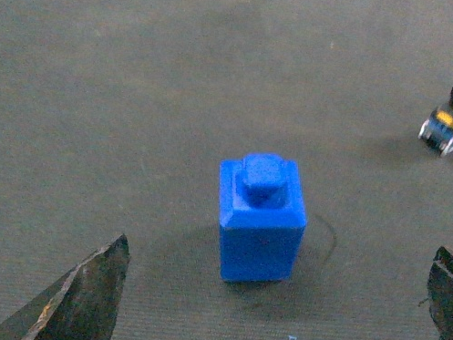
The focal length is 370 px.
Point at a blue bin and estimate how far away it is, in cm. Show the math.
Pixel: (262, 218)
Edges: (220, 217), (305, 217)
Size in pixels = 305 - 220 = 85 px
Actual size: about 4.4 cm
Depth = focal length * actual size / size in pixels = 370 * 4.4 / 85 = 19.2 cm
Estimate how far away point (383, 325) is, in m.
0.228
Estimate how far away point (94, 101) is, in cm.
35.5
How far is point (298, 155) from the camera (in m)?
0.319
